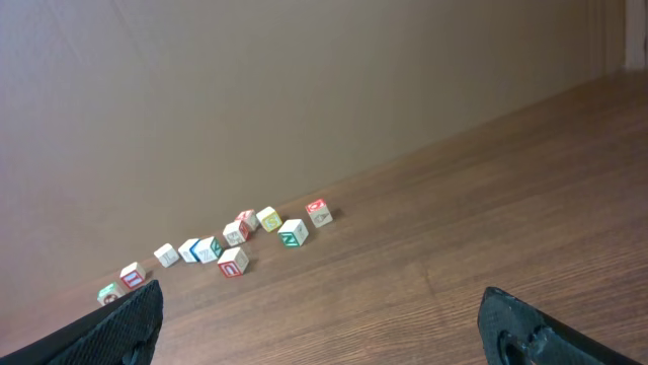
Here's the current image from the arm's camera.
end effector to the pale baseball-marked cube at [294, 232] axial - 33.1 centimeters
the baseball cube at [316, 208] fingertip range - 41.0 centimeters
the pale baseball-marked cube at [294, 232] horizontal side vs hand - Left
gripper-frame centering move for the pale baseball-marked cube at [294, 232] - 4.1 centimeters to the left, 19.4 centimeters down
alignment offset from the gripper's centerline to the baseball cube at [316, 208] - 1.0 centimeters to the left, 17.5 centimeters down
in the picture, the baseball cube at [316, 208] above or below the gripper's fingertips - Above
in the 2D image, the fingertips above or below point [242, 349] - Above
